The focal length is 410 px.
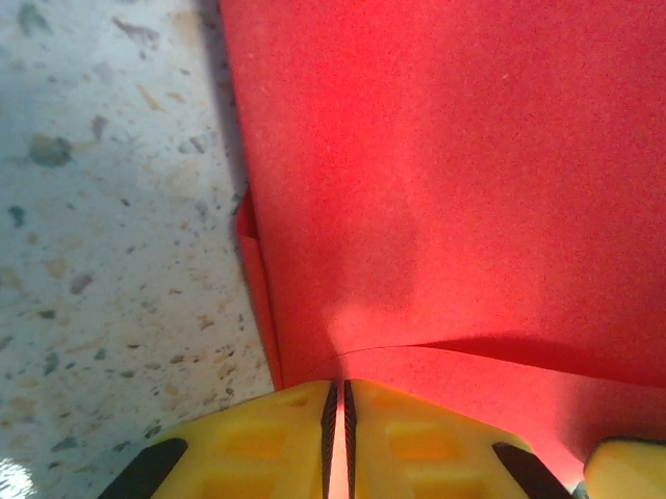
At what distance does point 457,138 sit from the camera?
66 millimetres

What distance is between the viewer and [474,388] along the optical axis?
9.3 centimetres

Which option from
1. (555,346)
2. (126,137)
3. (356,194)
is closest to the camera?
(126,137)

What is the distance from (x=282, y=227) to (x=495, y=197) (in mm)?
39

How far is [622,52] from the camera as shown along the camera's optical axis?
6.3cm

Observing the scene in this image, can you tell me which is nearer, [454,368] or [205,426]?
[205,426]

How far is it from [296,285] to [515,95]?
0.155 ft

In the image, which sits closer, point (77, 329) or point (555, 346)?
point (77, 329)

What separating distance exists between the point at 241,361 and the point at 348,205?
0.111 feet

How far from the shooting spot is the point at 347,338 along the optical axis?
0.264 feet

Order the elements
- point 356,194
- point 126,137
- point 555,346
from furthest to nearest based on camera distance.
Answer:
point 555,346 > point 356,194 > point 126,137

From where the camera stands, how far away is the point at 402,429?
0.221 ft

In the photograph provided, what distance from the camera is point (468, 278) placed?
0.080m

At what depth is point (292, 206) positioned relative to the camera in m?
0.062

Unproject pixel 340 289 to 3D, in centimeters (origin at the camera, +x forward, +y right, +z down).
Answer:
(7.5, 0.1, 0.7)

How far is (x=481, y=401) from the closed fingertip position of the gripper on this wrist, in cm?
3.4

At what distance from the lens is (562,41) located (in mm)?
61

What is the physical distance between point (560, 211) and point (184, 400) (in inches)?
2.95

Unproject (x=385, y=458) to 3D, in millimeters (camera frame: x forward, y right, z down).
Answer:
(57, 7, 30)

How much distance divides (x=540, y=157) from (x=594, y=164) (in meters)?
0.010

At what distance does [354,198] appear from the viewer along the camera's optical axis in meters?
0.067

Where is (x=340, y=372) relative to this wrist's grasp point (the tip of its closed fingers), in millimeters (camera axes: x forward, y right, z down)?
(-9, 0, -8)

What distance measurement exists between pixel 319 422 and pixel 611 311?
0.064 metres

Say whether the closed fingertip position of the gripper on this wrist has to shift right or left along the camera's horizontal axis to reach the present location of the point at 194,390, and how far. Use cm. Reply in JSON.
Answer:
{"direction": "left", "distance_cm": 2.5}

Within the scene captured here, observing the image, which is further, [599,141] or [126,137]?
[599,141]

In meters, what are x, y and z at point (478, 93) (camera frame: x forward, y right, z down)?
(0.063, 0.023, -0.025)
